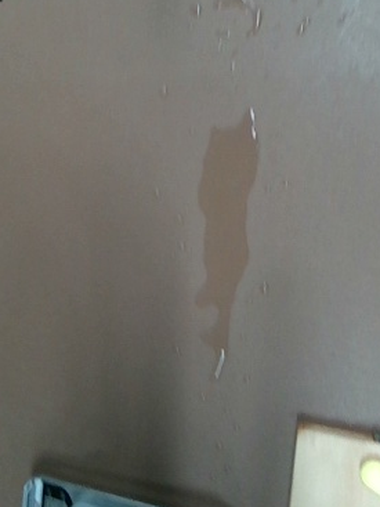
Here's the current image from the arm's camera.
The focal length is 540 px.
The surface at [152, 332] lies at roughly 0.490 m from the camera.
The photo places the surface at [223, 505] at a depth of 0.489 m.
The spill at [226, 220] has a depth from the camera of 0.463 m.
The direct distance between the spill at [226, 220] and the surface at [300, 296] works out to 0.088 m.
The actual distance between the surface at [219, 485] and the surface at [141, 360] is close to 0.126 m.
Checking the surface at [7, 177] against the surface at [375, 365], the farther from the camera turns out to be the surface at [7, 177].
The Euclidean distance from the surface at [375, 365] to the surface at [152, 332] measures 0.188 m.
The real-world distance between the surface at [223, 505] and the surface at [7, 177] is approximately 0.358 m.
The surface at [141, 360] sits 0.496 m from the camera.
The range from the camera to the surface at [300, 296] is 0.453 m.
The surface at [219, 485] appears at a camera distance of 0.488 m.
